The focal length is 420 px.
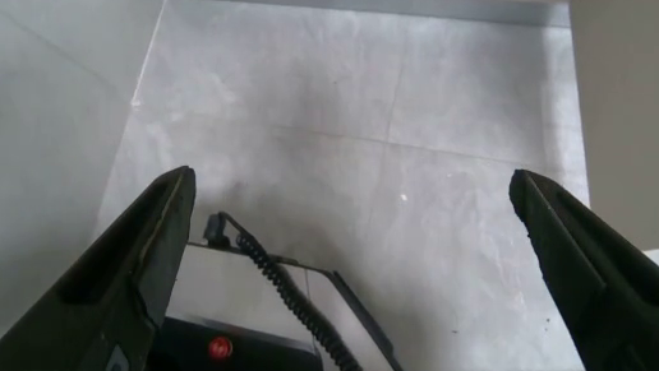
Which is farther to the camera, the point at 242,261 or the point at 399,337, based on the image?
the point at 399,337

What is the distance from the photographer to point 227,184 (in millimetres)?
820

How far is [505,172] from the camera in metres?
0.720

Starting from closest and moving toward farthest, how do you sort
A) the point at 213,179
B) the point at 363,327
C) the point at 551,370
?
the point at 363,327
the point at 551,370
the point at 213,179

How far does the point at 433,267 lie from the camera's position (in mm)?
708

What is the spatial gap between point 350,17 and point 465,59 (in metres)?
0.240

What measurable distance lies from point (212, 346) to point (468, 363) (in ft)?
1.340

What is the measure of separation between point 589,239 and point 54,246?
904 mm

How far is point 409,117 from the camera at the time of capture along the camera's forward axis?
2.552 ft

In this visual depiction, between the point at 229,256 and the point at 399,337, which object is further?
the point at 399,337

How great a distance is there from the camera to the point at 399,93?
2.594ft

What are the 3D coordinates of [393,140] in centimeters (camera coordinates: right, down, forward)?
(11.8, -8.3, 77.4)

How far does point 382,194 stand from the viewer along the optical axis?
2.476 feet

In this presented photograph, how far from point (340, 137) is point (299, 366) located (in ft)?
1.449

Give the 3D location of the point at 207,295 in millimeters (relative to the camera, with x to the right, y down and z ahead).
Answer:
(-151, 136, 512)

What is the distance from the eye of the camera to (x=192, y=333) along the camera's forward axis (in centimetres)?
50.7

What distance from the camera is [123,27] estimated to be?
0.827m

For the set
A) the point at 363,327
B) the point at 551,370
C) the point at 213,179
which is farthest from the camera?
the point at 213,179

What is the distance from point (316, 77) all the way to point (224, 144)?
0.751ft

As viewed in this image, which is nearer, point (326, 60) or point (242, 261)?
point (242, 261)

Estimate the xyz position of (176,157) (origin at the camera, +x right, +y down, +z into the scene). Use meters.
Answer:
(-0.314, -0.058, 0.855)

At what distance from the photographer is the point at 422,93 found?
781 millimetres

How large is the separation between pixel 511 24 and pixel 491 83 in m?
0.117
